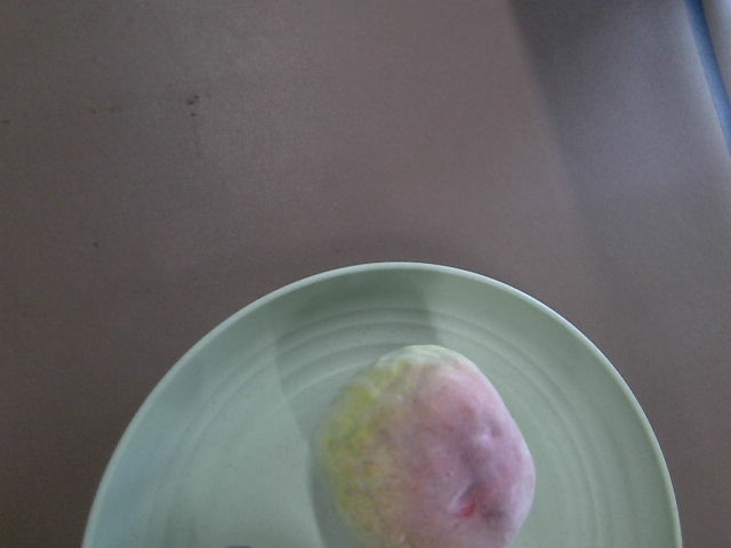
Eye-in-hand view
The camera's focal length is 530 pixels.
Q: what depth is the point at <321, 27> at
a: 250 mm b: 135 mm
A: a
Q: Find the depth of the point at <356, 460>.
a: 160 mm b: 248 mm c: 104 mm
A: a
Q: What's the distance to the point at <246, 102> from the camera position?
a: 127 mm b: 238 mm c: 36 mm d: 68 mm
A: b
Q: From the camera, how far is the point at <519, 55>?
a: 675 mm b: 268 mm c: 1070 mm d: 425 mm
A: b
Q: Is the point at <298, 224> nearer than 600 mm to the camera or not?
a: Yes b: No
A: a
Q: How far away does the point at <280, 404> sit from the point where this was shot?
a: 869 mm b: 106 mm c: 213 mm d: 431 mm
A: c
